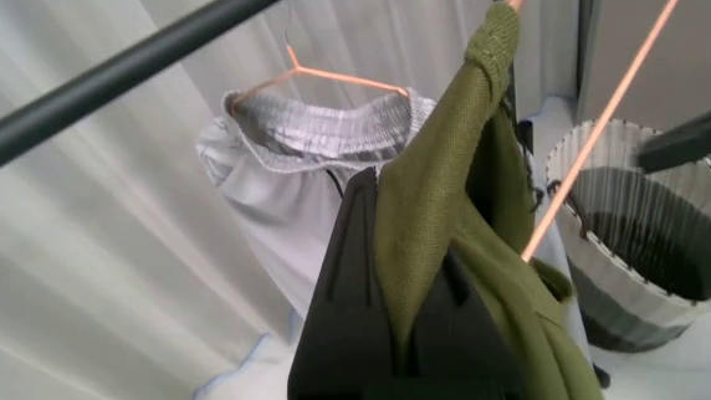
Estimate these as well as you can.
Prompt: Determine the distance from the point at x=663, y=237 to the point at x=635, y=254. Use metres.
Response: 0.108 m.

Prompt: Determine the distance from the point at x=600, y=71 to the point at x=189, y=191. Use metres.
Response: 1.510 m.

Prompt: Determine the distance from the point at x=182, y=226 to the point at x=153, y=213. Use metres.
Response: 0.082 m.

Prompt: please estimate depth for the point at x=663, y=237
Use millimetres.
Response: 1100 mm.

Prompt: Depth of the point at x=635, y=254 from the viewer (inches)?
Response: 46.9 in.

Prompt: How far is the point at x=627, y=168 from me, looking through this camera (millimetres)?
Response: 1088 mm.

